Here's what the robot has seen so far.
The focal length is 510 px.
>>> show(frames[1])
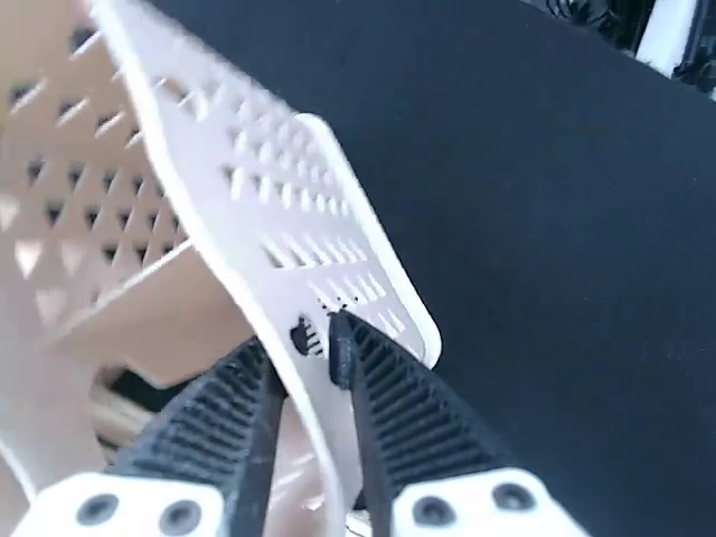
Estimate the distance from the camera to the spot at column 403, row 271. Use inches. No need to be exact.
11 inches
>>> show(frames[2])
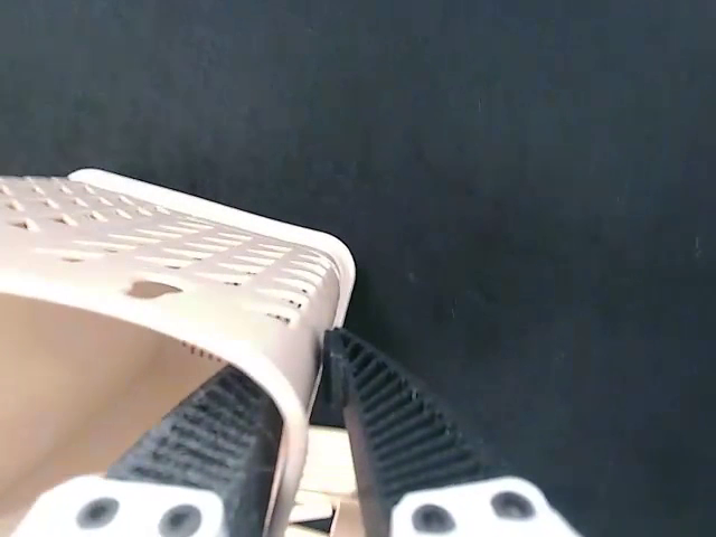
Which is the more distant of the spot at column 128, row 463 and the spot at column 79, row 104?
The spot at column 79, row 104
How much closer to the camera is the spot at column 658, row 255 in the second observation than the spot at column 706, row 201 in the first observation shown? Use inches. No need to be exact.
2 inches
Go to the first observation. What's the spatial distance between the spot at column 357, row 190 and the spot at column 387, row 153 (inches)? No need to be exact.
1 inch
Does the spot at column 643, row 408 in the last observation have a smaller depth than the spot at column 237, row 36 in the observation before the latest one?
Yes
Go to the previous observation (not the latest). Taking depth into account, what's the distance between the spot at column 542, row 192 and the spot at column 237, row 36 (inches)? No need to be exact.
8 inches
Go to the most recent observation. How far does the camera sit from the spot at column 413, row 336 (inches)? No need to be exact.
10 inches
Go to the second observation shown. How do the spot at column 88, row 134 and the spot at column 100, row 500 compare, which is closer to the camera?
The spot at column 100, row 500
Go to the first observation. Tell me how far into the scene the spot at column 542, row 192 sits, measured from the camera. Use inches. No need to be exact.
12 inches
